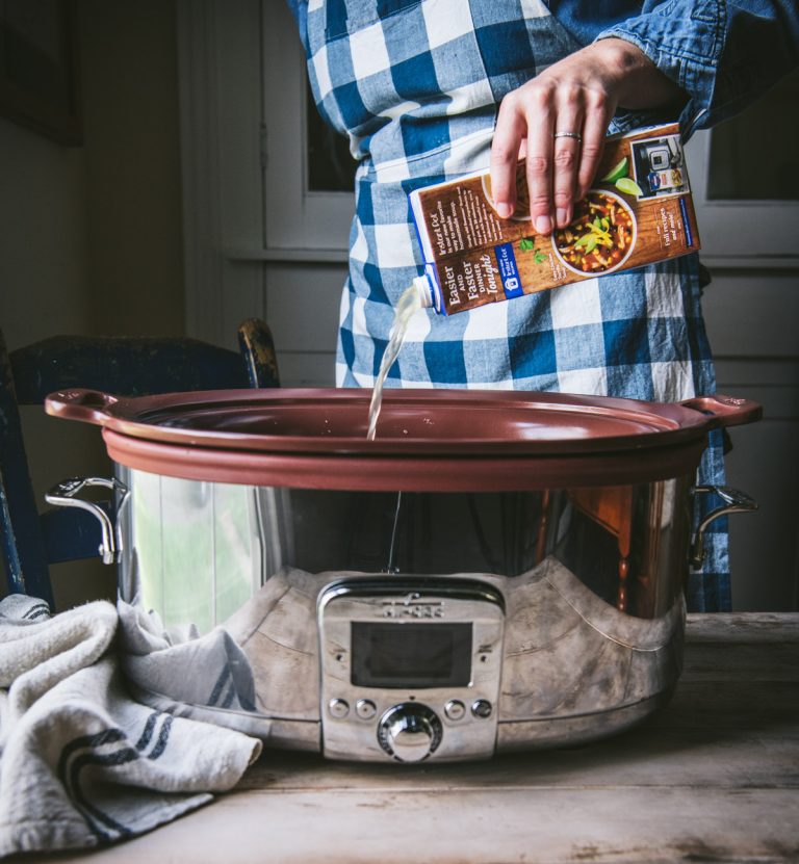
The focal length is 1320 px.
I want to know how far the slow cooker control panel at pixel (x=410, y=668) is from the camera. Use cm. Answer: 76.2 centimetres.
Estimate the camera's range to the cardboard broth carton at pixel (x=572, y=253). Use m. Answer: 1.026 metres.
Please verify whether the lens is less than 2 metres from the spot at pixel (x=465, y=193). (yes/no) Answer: Yes.
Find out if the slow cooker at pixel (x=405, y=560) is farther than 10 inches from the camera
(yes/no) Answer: Yes.
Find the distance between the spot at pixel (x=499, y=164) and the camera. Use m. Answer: 1.003 metres.
